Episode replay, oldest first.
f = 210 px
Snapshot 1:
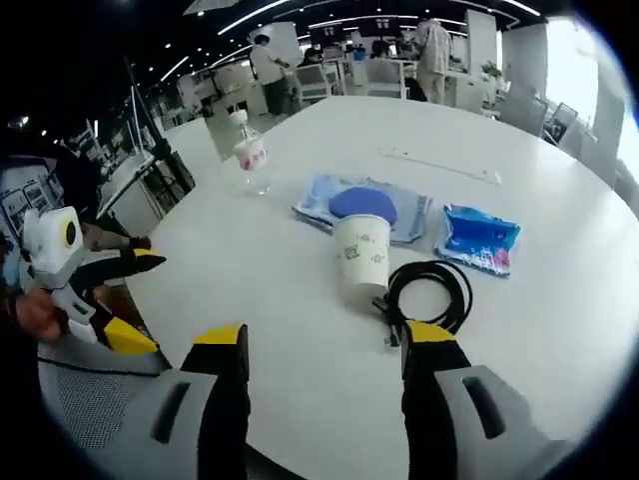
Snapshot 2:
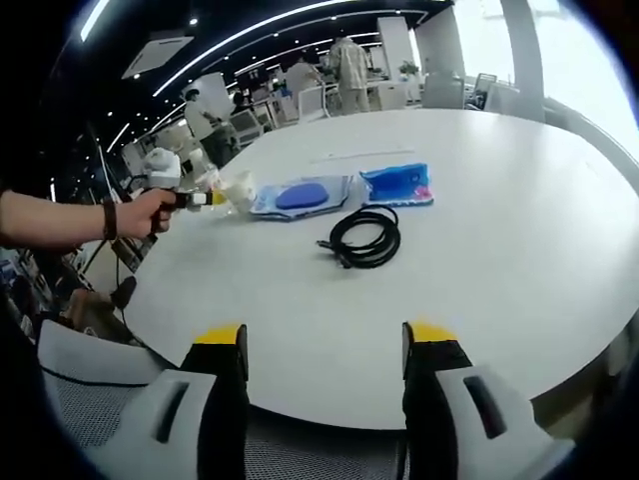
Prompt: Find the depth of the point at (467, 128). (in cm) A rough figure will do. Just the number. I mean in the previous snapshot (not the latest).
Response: 52

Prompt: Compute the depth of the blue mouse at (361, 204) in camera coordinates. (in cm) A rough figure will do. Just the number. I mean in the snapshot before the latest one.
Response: 32

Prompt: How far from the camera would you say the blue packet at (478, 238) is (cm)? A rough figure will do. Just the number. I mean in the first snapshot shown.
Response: 24

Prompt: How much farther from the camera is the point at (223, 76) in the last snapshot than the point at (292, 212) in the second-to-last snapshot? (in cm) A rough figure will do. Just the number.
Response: 329

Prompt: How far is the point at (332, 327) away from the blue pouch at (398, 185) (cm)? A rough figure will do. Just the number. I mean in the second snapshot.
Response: 27

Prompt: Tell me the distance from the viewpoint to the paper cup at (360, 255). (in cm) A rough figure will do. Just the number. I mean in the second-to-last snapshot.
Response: 21

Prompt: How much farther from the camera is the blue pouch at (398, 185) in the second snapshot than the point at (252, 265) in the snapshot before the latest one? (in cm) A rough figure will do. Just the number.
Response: 5

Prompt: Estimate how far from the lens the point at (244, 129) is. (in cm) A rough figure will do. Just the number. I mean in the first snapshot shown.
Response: 32

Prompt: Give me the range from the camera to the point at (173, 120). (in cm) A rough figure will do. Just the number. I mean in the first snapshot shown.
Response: 382

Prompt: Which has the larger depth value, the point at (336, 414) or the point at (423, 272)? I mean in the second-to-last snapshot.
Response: point at (423, 272)

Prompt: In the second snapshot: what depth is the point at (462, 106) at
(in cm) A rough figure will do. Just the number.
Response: 141

